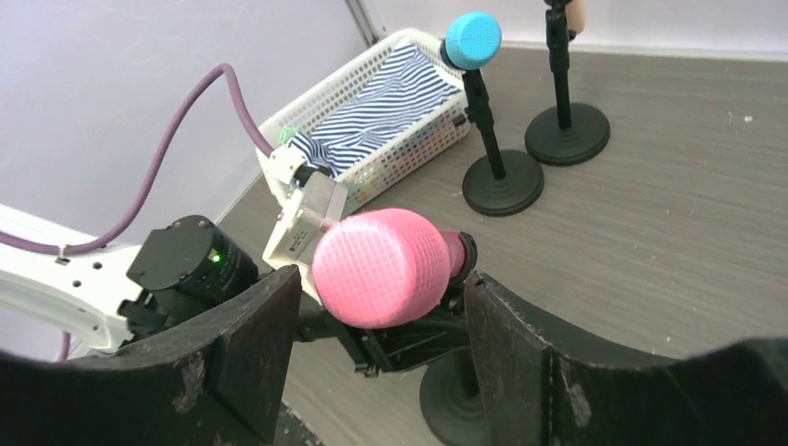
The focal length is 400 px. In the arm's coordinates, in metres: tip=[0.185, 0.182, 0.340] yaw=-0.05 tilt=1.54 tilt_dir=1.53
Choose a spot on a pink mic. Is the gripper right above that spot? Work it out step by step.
Pink mic: at (387, 260)
Where the gripper would land: (380, 276)
Offset right in the image ~ 0.013 m
Offset up in the image ~ -0.011 m (measured parallel to the ground, though from here the point appears above the landing spot)
Image right, in the arm's axes = (cos(yaw), sin(yaw)) = (cos(-0.05), sin(-0.05)) = (0.999, -0.050)
Image up, in the arm's axes = (-sin(yaw), cos(yaw)) = (0.050, 0.999)
Move = offset right * image right + offset up * image up = 0.013 * (0.999, -0.050) + (-0.011) * (0.050, 0.999) = (0.012, -0.012) m
Goal = tip + move = (0.185, 0.182) + (0.012, -0.012) = (0.197, 0.170) m
Distance to move = sqrt(0.012**2 + (-0.012)**2) = 0.017 m
Lined up (within 0.02 m)? 0.017 < 0.02, so yes
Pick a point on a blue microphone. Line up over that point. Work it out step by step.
Blue microphone: at (471, 44)
Where the gripper would land: (380, 276)
Offset right in the image ~ 0.053 m
Offset up in the image ~ 0.230 m
Image right, in the arm's axes = (cos(yaw), sin(yaw)) = (cos(-0.05), sin(-0.05)) = (0.999, -0.050)
Image up, in the arm's axes = (-sin(yaw), cos(yaw)) = (0.050, 0.999)
Move = offset right * image right + offset up * image up = 0.053 * (0.999, -0.050) + 0.230 * (0.050, 0.999) = (0.064, 0.227) m
Goal = tip + move = (0.185, 0.182) + (0.064, 0.227) = (0.249, 0.409) m
Distance to move = sqrt(0.064**2 + 0.227**2) = 0.236 m
Lined up before the move (within 0.02 m)? 0.236 >= 0.02, so no
